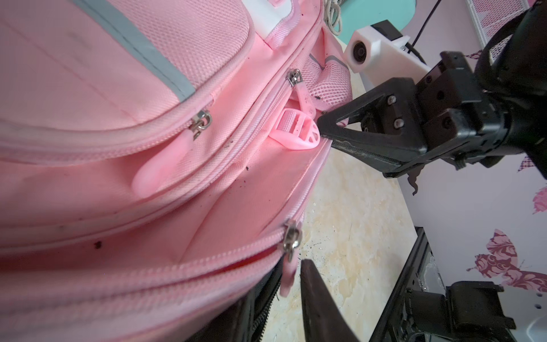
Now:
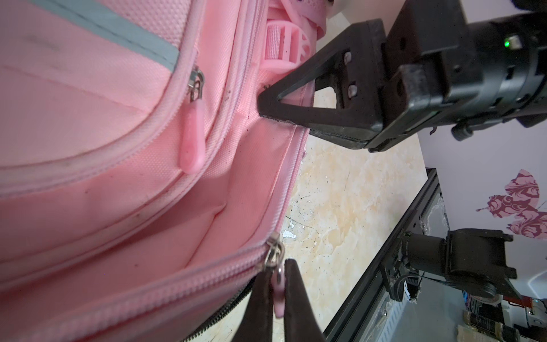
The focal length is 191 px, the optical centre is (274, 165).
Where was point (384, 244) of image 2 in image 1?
[388, 300]
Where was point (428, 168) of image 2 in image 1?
[416, 227]
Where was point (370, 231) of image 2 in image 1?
[374, 285]
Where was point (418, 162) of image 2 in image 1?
[407, 220]
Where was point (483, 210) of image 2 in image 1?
[472, 270]
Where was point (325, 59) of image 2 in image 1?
moved
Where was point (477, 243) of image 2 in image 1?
[475, 297]
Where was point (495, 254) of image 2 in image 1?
[491, 305]
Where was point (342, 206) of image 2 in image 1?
[347, 256]
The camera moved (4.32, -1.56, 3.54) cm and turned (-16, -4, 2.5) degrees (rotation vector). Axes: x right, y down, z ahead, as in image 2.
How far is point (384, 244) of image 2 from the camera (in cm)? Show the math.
In image 1: (388, 300)
Lens distortion: small, but non-square pixels can throw off triangulation
Estimated depth ≈ 36.1 cm
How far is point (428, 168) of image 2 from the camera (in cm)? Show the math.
In image 1: (416, 227)
Lens distortion: small
With the camera's turn undone = (416, 227) rotated by (16, 4, -2.5) degrees = (432, 167)
Disparity in x = 432 − 428 = 4 px, too small to triangulate
Estimated depth ≈ 58.3 cm
